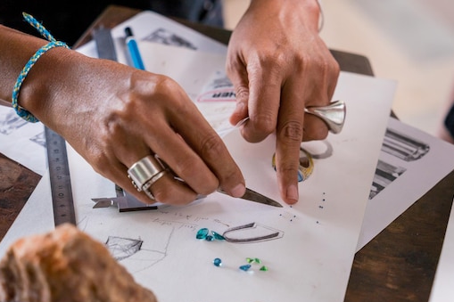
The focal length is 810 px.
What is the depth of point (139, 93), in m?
0.506
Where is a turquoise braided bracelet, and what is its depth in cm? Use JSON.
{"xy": [30, 65], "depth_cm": 53.2}
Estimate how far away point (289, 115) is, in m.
0.569
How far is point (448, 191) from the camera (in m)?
0.576
